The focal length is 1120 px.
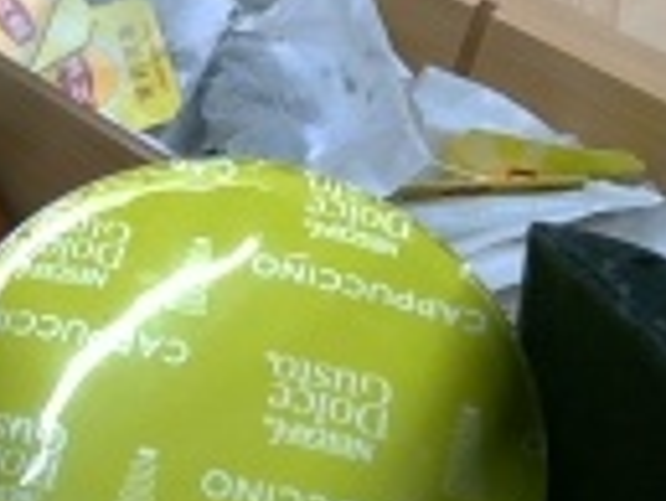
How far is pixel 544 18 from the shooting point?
0.691 feet

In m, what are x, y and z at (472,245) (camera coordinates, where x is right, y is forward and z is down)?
(0.020, 0.178, -0.001)

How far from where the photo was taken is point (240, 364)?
3.31 inches

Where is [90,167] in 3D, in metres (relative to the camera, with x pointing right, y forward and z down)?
(-0.041, 0.185, -0.014)

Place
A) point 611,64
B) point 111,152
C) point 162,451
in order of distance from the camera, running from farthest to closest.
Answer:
point 611,64, point 111,152, point 162,451

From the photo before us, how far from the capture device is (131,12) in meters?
0.21

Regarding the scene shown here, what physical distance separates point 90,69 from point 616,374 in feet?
0.48

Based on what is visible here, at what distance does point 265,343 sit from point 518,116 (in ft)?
0.42

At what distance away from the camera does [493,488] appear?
84 mm

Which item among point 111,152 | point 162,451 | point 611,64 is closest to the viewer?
point 162,451

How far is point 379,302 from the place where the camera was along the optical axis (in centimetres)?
9.0

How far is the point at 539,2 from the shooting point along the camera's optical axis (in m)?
0.21

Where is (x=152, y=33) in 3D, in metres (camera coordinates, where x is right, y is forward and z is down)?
(-0.035, 0.213, -0.042)

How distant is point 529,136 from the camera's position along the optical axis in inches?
7.98

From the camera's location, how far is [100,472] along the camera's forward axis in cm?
7.8

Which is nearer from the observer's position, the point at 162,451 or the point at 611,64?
the point at 162,451

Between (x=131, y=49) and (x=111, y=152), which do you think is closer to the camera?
(x=111, y=152)

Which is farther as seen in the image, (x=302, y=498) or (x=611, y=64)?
(x=611, y=64)

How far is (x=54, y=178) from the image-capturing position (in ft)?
0.63

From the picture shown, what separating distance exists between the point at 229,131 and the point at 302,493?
0.13 meters

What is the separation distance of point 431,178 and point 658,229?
0.04 m

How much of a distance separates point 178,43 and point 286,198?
128mm

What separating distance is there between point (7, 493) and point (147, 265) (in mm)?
21
